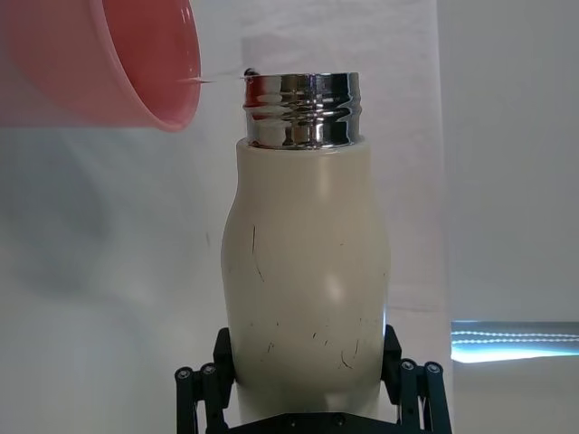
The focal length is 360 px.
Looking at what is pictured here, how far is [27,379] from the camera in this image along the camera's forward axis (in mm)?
156

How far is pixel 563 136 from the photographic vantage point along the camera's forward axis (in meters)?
0.668

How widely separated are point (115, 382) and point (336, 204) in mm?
187

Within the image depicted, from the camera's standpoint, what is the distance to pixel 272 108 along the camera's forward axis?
0.113 metres

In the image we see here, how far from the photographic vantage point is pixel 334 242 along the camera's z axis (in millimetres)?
119

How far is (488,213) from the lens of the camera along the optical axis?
71.9 cm

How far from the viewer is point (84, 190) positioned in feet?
0.642

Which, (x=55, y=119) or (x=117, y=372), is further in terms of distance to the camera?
(x=117, y=372)

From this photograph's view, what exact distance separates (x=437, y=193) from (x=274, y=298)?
1.597 ft

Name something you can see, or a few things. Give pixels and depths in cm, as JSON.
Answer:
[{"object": "cup lid", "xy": [118, 63], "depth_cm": 9.7}, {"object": "thermos", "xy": [308, 271], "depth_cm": 12.0}]

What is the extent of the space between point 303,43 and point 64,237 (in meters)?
0.508

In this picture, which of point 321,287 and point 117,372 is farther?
point 117,372

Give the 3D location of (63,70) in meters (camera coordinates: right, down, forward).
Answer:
(-0.065, -0.043, 0.100)

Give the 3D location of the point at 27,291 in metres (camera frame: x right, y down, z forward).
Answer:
(-0.118, 0.031, 0.157)

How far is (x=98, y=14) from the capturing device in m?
0.089

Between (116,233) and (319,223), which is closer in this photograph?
(319,223)

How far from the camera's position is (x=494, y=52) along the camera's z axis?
0.666 meters

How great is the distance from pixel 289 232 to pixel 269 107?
0.041 meters
